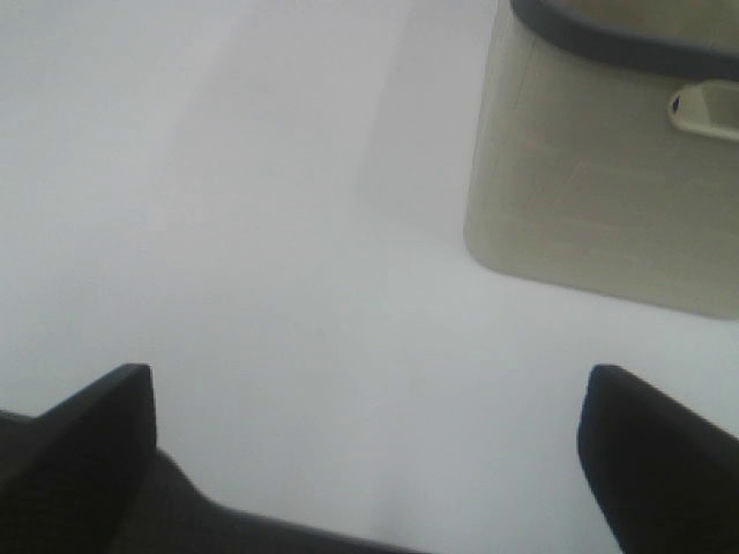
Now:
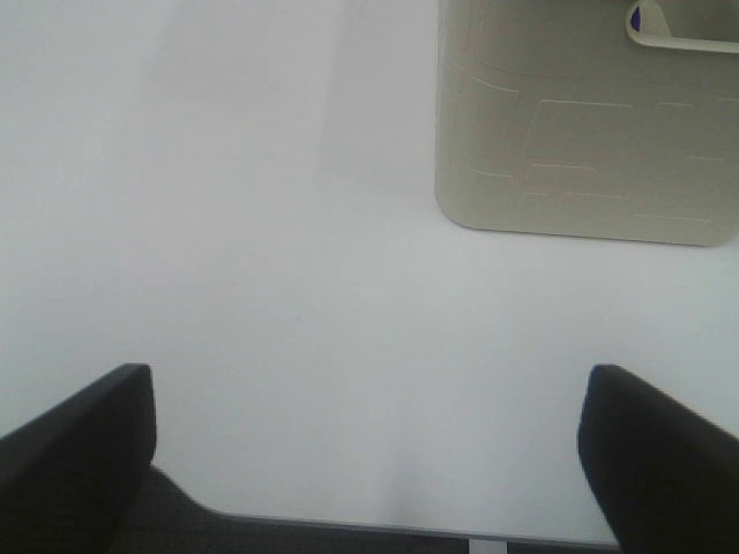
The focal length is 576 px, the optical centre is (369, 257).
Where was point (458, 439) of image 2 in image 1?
[458, 472]
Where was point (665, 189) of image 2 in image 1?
[686, 261]
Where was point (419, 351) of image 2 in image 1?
[430, 382]
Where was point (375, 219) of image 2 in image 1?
[404, 250]
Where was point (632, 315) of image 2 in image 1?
[639, 376]
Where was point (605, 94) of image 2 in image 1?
[640, 166]
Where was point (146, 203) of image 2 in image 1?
[190, 205]
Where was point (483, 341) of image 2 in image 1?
[492, 380]
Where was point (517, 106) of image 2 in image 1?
[555, 166]
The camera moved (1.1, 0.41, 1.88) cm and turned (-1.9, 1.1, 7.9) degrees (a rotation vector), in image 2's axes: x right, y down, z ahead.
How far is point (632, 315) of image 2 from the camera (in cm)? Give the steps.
Same point in image 1: (639, 376)
Lens distortion: small
Without the rotation = (639, 376) rotated by (1.9, -1.1, -7.9) degrees = (637, 318)
Disparity in x = 637 − 632 = 5 px, too small to triangulate
Depth by eye ≈ 38.0 cm
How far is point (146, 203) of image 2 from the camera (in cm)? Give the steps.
Same point in image 1: (190, 205)
Lens distortion: small
Without the rotation = (190, 205) rotated by (1.9, -1.1, -7.9) degrees = (170, 211)
Disparity in x = 170 − 146 = 24 px
Pixels from centre = 170 − 369 = -199 px
Depth = (focal length × move right − pixels from centre × move ahead) ÷ disparity = (576 × 1.1 − (-199) × 1.88) ÷ 24 = (633.6 − (-374.12)) ÷ 24 = 1007.72 ÷ 24 = 42.0 cm
